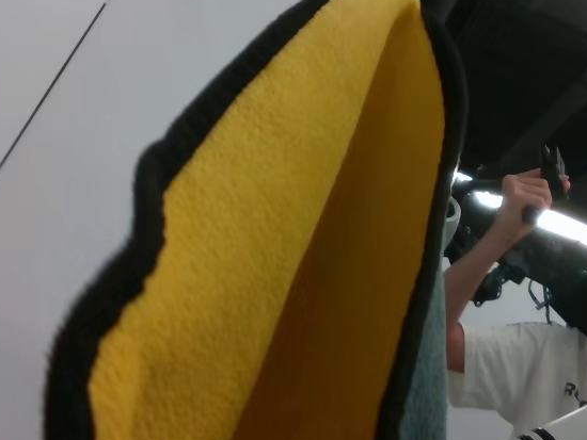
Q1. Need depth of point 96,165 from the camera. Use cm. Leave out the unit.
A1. 79.3

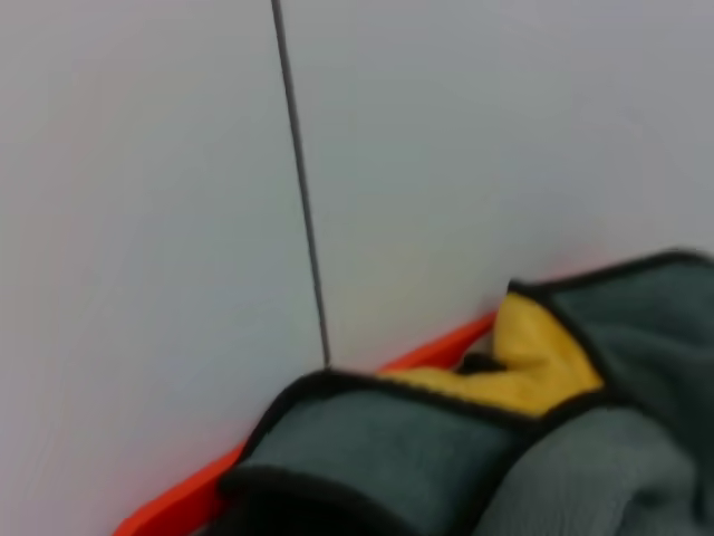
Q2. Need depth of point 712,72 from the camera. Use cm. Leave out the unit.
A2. 47.1

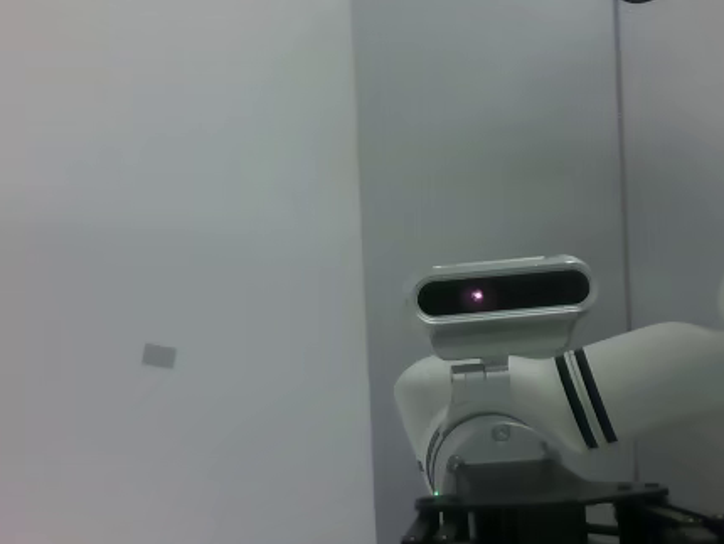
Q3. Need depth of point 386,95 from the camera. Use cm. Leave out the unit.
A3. 132.0

